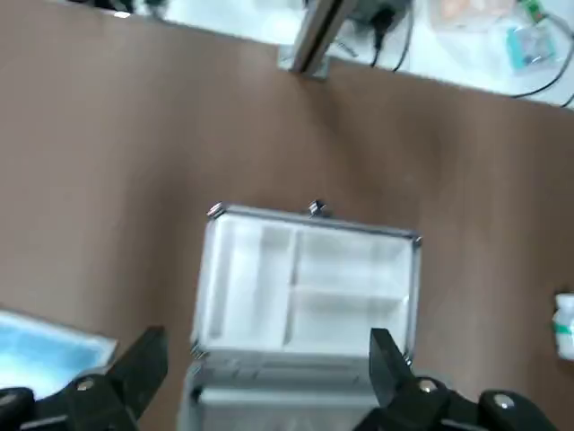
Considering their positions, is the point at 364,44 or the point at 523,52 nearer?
the point at 364,44

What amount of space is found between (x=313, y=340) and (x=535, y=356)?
433 mm

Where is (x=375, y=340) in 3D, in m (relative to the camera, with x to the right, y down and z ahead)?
(0.032, 0.044, 0.128)

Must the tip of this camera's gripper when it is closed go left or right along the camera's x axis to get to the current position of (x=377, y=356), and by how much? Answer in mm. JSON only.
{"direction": "right", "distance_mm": 40}

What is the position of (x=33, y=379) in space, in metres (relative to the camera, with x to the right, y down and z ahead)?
(-0.303, 0.189, 0.411)

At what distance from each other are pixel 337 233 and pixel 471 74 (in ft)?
1.421

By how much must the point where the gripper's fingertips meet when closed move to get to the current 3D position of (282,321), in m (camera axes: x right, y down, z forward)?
(0.002, 0.063, 0.236)

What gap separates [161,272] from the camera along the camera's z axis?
46.3cm

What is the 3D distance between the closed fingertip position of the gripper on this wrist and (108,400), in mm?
79

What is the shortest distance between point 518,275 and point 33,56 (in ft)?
2.621

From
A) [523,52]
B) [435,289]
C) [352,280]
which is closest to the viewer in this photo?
[352,280]

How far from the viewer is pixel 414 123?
1.865 feet

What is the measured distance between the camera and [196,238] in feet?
1.564

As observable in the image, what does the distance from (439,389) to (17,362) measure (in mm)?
495

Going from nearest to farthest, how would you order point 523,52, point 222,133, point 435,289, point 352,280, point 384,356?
point 384,356 < point 352,280 < point 222,133 < point 435,289 < point 523,52

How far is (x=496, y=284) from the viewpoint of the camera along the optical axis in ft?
1.875

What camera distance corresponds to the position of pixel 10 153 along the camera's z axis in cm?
43.9

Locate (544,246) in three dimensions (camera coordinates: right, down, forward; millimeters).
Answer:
(446, 45, 600)

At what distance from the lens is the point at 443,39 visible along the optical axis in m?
0.602

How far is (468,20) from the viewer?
57.4 centimetres

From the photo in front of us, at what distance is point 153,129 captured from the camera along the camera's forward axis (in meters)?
0.479

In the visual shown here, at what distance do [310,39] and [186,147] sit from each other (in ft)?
0.722

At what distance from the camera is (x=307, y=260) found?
40.5cm

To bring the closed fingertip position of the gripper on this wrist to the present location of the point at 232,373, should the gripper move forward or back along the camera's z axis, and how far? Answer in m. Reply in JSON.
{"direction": "forward", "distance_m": 0.199}

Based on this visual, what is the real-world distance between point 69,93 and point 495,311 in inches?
28.18

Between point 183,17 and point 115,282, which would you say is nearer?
point 115,282
